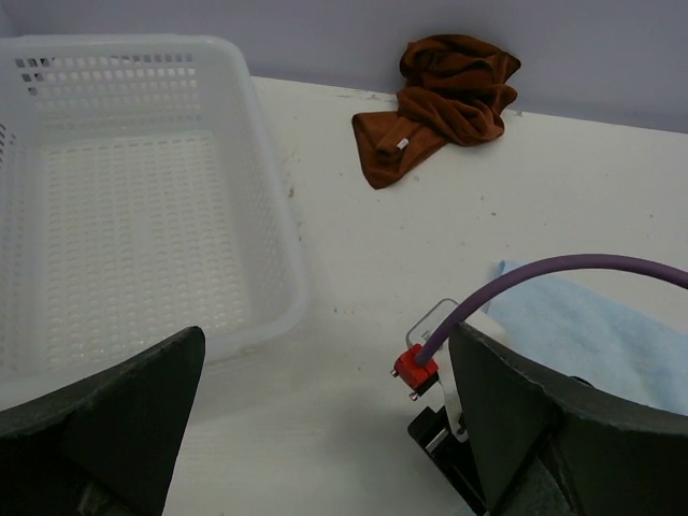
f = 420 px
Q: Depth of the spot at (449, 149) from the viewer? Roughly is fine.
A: Depth: 0.58 metres.
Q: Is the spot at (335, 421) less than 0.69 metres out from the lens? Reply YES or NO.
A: YES
